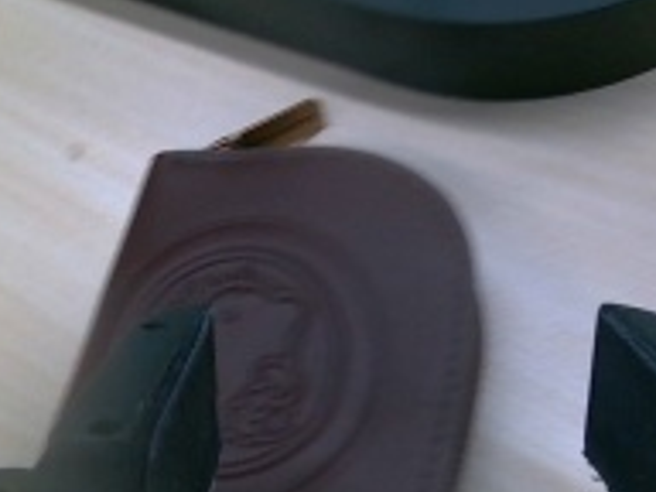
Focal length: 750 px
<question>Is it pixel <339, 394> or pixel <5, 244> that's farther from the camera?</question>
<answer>pixel <5, 244></answer>
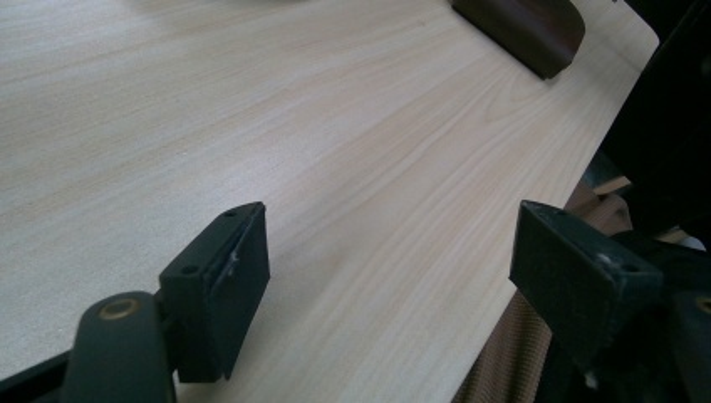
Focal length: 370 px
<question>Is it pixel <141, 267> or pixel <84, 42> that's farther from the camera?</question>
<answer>pixel <84, 42></answer>
